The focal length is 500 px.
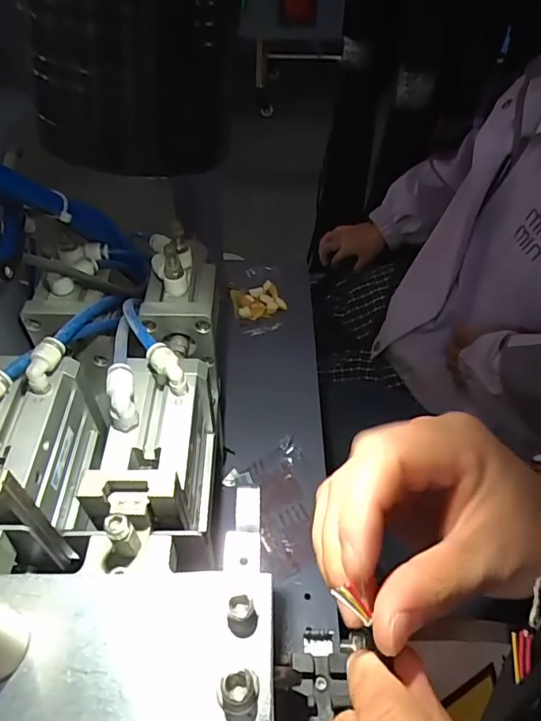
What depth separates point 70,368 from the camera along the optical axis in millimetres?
270

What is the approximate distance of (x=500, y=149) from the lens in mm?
504

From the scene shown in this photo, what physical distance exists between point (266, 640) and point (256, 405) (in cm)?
31.5

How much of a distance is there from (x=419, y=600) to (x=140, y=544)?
114mm

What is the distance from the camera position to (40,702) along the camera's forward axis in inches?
5.16

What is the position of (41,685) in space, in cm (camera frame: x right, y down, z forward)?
(-6.1, 8.7, 13.4)

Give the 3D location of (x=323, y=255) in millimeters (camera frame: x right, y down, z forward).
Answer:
(85, -166, 793)

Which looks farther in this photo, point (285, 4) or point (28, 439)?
point (285, 4)

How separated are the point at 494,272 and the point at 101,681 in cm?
53.3

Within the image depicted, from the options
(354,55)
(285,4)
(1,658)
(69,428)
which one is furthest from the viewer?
(354,55)

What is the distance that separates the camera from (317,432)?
0.440 meters

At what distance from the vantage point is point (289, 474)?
406 mm

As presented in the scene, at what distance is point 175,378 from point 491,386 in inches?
12.91

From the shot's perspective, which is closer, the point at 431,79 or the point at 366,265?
the point at 431,79

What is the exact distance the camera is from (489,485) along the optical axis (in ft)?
0.567

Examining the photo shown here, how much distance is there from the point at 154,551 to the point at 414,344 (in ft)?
1.705

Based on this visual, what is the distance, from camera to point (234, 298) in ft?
1.789

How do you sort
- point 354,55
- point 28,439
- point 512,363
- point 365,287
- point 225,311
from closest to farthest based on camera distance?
point 28,439 < point 512,363 < point 225,311 < point 354,55 < point 365,287

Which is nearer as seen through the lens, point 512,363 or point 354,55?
point 512,363

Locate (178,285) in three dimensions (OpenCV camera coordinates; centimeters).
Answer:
(-5.6, -4.6, 30.6)

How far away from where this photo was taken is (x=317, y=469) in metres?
0.417

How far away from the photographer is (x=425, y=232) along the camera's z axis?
0.706 metres

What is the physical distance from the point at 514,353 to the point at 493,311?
5.10 inches
